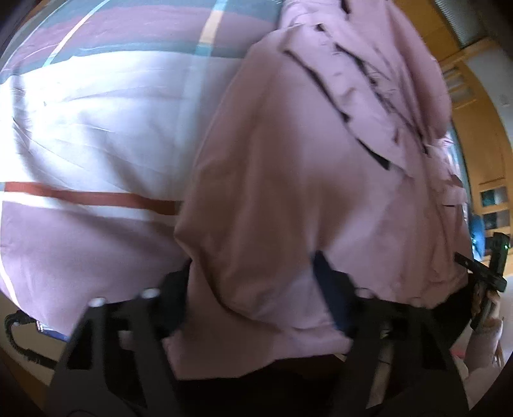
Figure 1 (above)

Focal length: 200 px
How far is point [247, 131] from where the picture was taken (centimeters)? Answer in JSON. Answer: {"estimate_cm": 11.4}
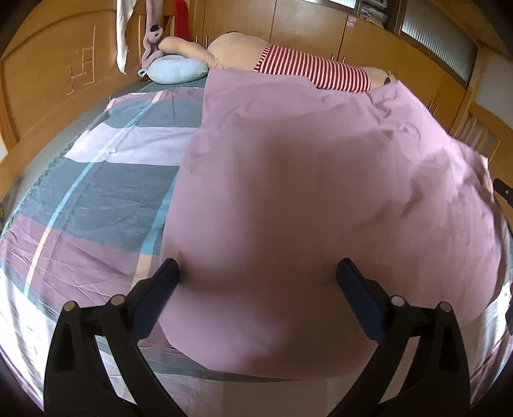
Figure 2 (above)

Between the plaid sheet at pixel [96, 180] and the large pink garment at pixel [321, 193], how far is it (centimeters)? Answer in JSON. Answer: {"estimate_cm": 33.0}
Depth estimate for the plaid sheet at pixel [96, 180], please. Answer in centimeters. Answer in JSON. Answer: {"estimate_cm": 24.6}
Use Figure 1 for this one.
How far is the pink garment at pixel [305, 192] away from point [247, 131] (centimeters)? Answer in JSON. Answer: {"estimate_cm": 5.1}
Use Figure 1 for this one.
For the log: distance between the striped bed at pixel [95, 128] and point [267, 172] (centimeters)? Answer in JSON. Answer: {"estimate_cm": 12.6}
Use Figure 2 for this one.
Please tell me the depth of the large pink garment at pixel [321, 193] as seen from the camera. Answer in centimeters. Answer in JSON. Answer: {"estimate_cm": 12.9}
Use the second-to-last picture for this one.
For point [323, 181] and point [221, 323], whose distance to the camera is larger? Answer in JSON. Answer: {"estimate": "point [323, 181]"}
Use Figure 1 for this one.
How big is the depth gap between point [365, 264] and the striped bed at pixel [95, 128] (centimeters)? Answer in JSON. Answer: {"estimate_cm": 4.0}
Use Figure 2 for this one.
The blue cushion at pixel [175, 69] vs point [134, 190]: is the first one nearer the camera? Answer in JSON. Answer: {"estimate": false}
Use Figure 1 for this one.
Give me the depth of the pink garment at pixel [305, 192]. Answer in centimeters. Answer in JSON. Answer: {"estimate_cm": 11.7}
